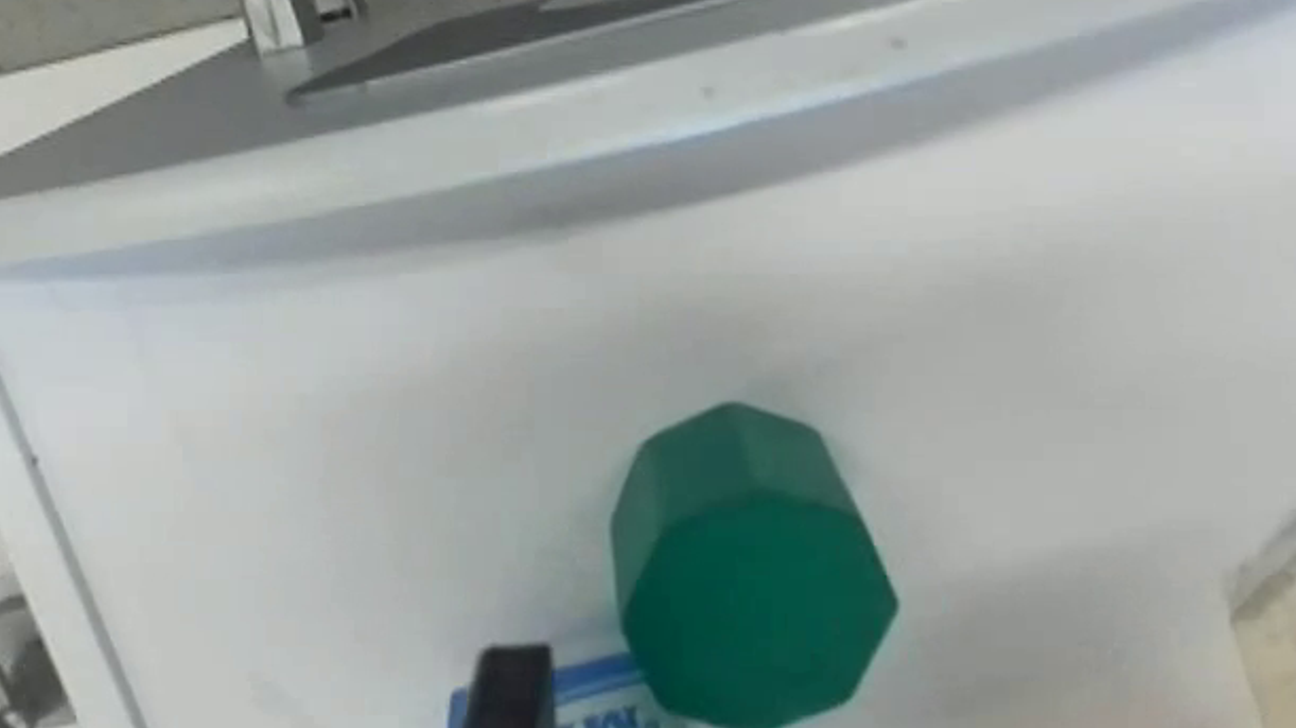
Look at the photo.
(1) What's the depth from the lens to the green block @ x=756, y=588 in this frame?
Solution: 22.2 centimeters
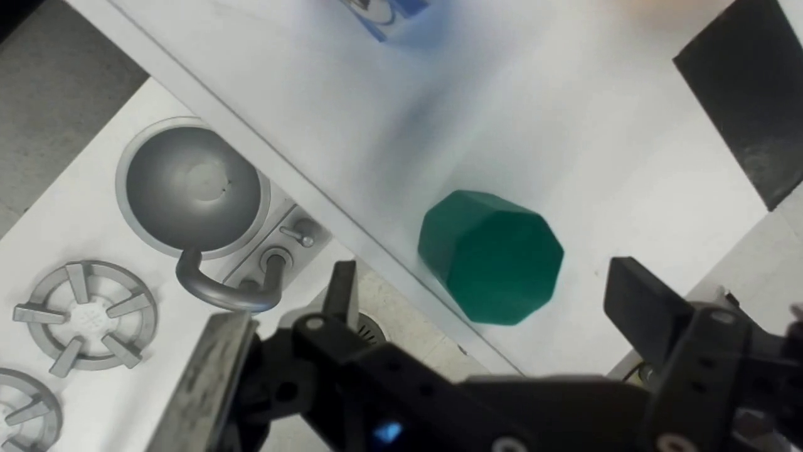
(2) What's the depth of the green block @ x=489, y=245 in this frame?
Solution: 14.0 centimeters
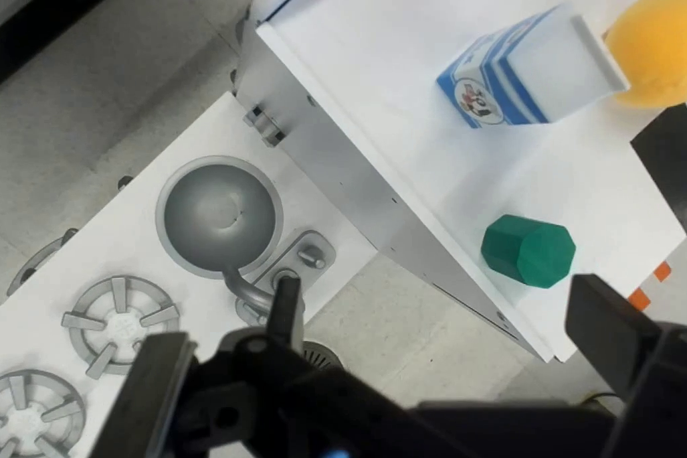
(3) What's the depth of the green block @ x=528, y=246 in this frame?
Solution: 27.5 centimeters
